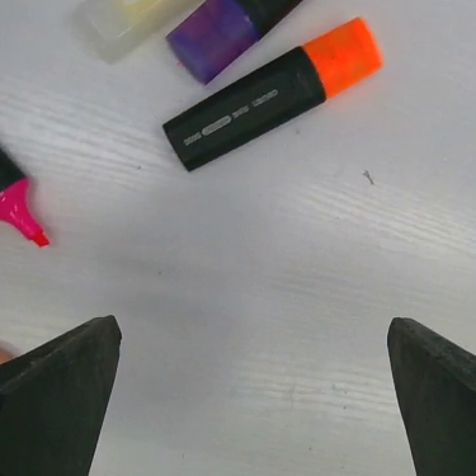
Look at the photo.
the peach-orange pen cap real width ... 3.0 cm
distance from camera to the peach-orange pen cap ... 22.2 cm
